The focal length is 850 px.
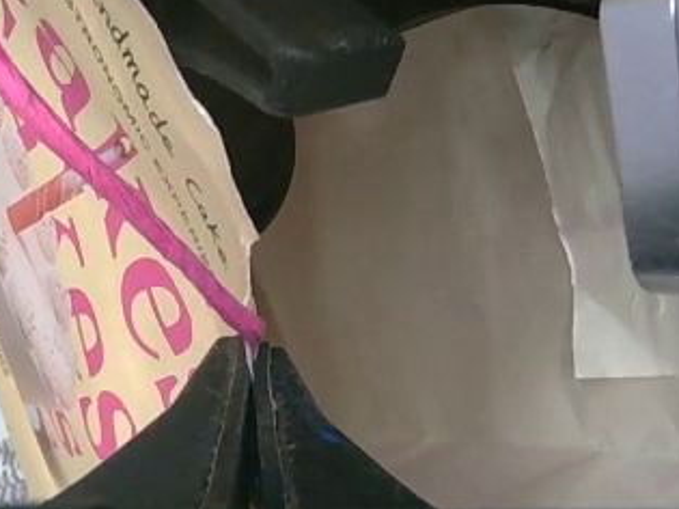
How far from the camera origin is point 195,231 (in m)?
0.126

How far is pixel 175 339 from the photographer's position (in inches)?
5.78

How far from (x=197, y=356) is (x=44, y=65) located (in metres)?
0.057

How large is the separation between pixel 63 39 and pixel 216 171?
4.0 cm

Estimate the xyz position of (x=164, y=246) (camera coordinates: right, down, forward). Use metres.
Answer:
(-0.027, -0.001, 0.131)

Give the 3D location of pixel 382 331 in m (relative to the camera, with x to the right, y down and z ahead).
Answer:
(0.017, 0.031, 0.348)

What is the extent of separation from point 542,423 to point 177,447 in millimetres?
281

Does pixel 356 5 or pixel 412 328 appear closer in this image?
pixel 356 5

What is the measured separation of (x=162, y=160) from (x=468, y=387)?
9.83 inches

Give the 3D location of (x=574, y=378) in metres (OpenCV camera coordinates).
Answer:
(0.094, 0.050, 0.350)

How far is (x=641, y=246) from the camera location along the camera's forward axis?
11.3 centimetres

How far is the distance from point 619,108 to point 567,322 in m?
0.255

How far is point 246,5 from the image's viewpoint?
4.40 inches

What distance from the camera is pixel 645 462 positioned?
33.8cm

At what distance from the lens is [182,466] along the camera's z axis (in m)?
0.088

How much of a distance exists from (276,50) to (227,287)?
1.48 inches

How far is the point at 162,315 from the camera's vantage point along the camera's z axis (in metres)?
0.148

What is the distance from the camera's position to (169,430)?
99 mm

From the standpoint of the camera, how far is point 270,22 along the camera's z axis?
0.361ft
